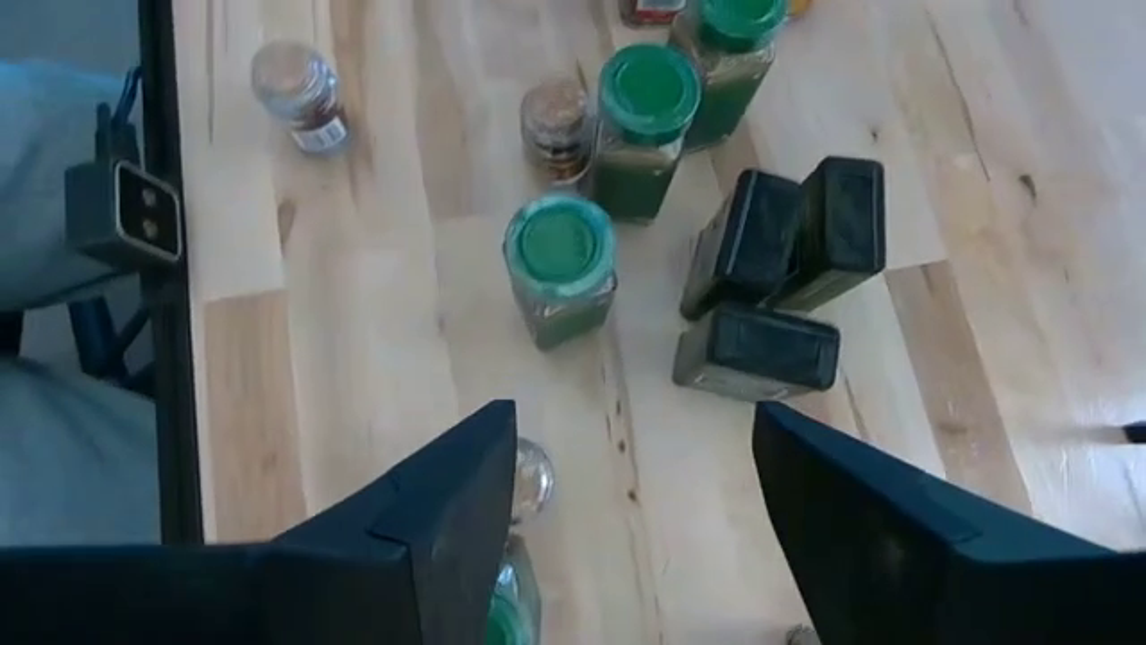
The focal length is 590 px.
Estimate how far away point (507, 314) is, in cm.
33.9
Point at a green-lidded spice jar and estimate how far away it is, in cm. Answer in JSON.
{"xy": [726, 29], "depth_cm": 26.2}
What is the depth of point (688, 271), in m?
0.35
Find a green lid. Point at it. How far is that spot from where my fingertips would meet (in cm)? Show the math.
Where the fingertips would meet: at (641, 425), depth: about 10.9 cm
Green lid: at (650, 81), depth: about 25.5 cm
Forward = object depth - fingertip depth = 25.5 - 10.9 = 14.6 cm
Right of the fingertips: about 1.8 cm
Down from the fingertips: about -12.5 cm
Distance = sqrt(forward^2 + right^2 + down^2) = sqrt(14.6^2 + 1.8^2 + (-12.5)^2) = 19.3 cm
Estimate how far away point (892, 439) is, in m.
0.33
